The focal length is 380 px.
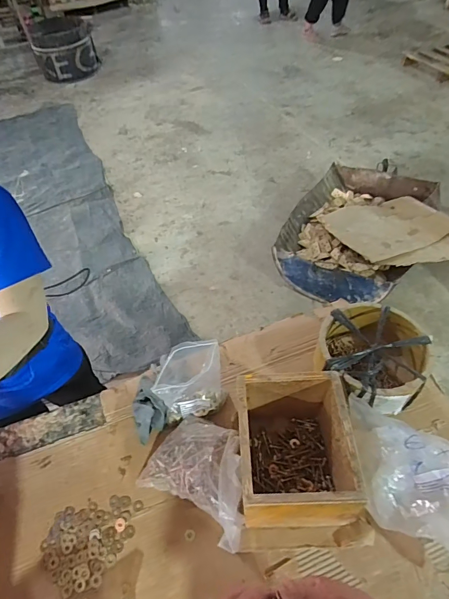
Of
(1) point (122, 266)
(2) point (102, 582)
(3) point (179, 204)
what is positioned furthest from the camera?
(3) point (179, 204)

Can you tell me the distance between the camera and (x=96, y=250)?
7.009 feet

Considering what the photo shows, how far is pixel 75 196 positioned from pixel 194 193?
2.510 feet

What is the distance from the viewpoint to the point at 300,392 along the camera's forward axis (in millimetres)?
705

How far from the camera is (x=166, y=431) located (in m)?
0.772

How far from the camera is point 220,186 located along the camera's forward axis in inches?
96.59

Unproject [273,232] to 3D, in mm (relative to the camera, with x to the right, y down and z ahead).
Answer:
(285, -388, 2217)

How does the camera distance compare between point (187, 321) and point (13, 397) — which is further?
point (187, 321)

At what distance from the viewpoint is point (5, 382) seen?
2.674 ft

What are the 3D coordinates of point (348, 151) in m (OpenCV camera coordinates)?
(0.807, -0.967, 2.495)

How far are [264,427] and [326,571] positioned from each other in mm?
247

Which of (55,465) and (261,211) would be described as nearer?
(55,465)

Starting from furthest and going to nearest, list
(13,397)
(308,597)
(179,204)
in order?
1. (179,204)
2. (13,397)
3. (308,597)

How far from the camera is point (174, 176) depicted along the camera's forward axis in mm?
2526

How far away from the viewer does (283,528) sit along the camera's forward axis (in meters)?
0.659

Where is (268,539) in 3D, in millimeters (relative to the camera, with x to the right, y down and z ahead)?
(75, 409, 651)

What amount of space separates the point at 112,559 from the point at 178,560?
114 millimetres

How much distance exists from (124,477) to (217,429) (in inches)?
8.37

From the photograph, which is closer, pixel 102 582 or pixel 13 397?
pixel 102 582

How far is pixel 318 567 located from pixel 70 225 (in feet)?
7.120

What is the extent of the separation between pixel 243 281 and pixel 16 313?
1.388 metres

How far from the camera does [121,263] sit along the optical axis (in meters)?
2.066

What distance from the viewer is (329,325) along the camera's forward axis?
81.0 cm
